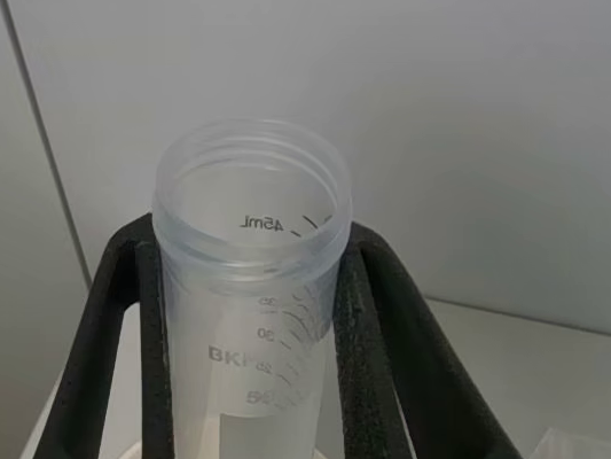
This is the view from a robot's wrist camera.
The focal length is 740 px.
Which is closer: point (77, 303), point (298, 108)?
point (298, 108)

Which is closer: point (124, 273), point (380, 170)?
point (124, 273)

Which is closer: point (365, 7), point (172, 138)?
point (365, 7)

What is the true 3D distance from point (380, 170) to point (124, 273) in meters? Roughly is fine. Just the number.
0.21

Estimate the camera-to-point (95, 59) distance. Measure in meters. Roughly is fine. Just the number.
0.30

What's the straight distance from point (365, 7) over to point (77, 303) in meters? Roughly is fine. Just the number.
0.28

